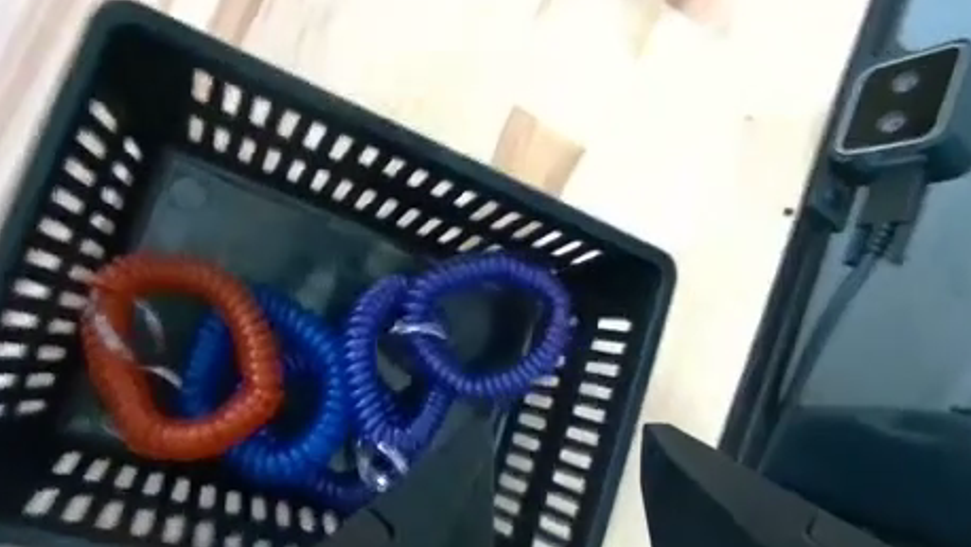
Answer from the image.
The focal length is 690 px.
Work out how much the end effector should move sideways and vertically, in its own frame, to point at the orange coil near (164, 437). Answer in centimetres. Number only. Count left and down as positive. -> (+9.5, +2.8)
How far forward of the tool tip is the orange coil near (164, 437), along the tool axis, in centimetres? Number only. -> 5.7
